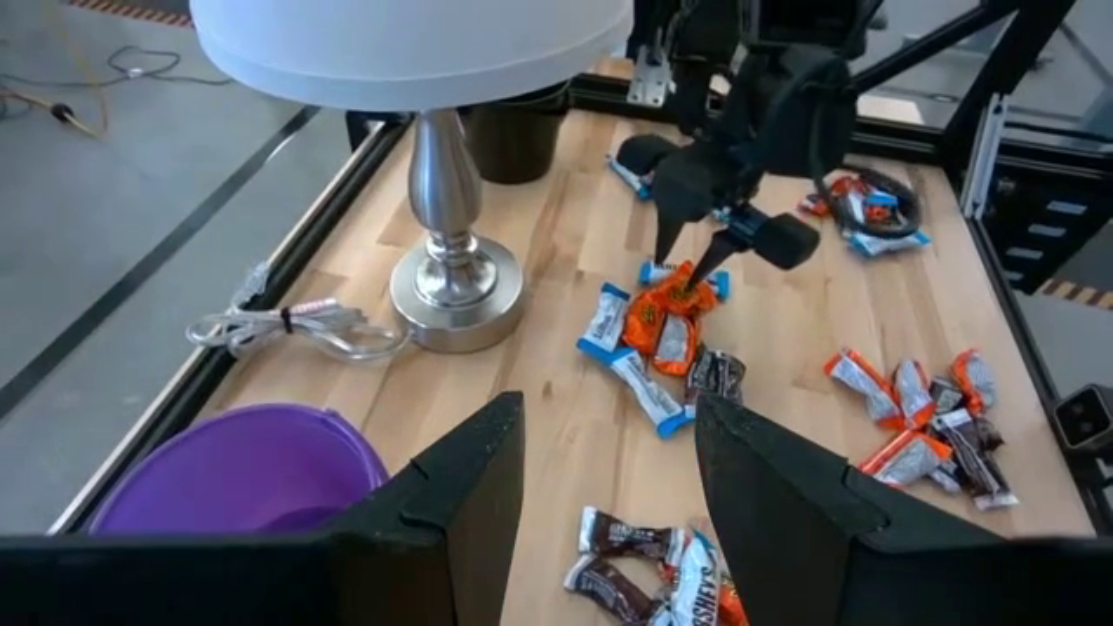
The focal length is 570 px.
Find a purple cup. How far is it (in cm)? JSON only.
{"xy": [261, 472], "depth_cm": 37.8}
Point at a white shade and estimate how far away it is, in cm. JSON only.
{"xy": [366, 54], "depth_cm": 25.1}
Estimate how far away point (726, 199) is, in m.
0.424
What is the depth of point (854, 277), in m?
0.614
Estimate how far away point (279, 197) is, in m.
1.989
